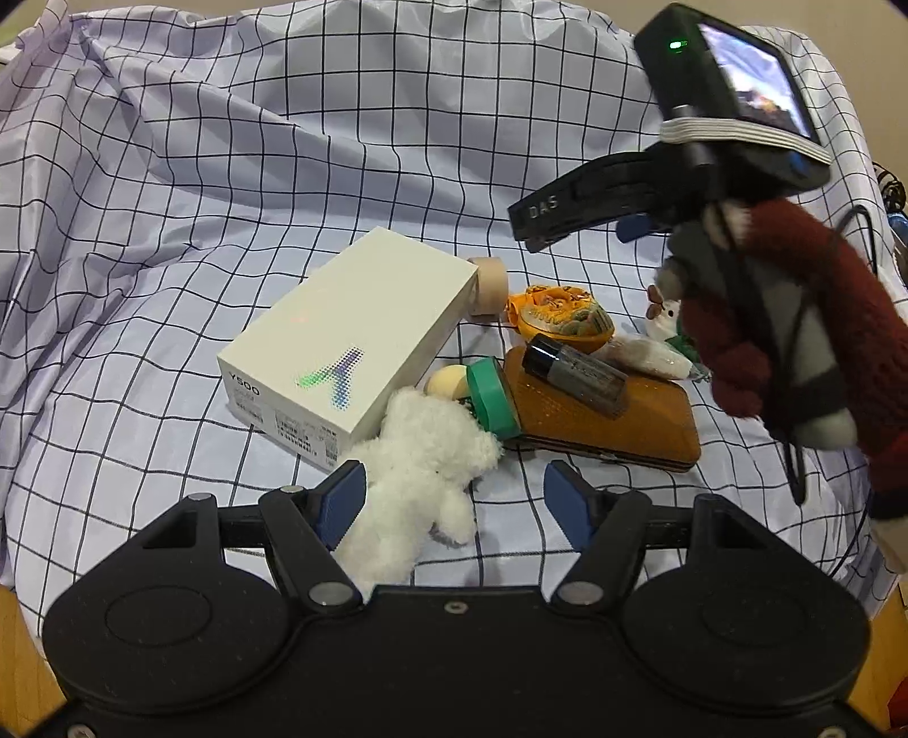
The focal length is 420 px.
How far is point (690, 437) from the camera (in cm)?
27.5
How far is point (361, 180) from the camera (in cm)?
38.1
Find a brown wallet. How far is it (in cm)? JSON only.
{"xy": [602, 418], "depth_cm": 27.2}
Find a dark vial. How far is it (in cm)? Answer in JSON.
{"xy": [576, 375], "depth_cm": 26.5}
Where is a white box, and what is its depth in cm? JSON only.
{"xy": [352, 352], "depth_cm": 23.4}
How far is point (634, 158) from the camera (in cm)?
14.8
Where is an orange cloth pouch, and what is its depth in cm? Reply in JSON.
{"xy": [559, 318], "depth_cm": 30.5}
